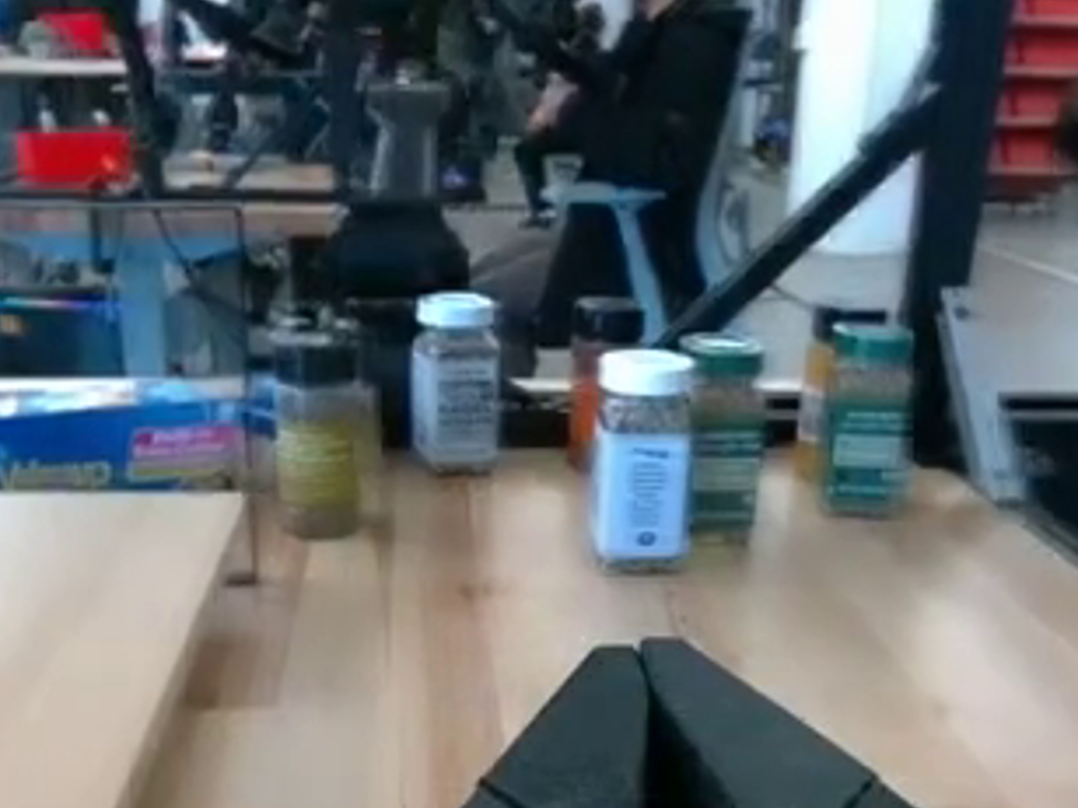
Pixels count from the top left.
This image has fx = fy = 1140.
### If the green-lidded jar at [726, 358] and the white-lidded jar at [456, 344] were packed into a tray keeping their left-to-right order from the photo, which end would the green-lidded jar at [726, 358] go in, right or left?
Right.

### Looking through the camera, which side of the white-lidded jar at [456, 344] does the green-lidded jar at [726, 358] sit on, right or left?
Right.

